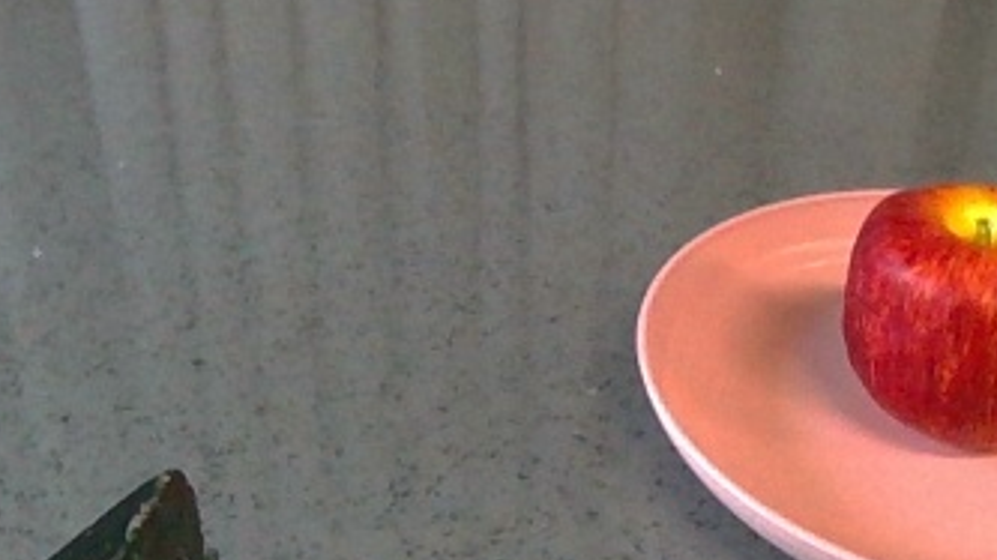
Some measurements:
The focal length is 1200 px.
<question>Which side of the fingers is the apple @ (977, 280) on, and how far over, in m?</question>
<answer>0.094 m right</answer>
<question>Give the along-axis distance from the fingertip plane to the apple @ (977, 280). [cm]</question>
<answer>roughly 18.0 cm</answer>
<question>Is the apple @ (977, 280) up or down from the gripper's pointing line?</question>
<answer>down</answer>
